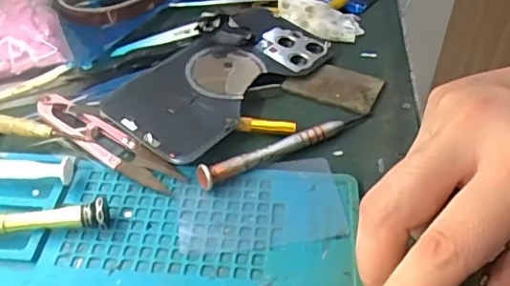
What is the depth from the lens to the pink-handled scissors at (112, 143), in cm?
30.9
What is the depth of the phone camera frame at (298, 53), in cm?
37.7
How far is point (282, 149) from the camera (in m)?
0.305
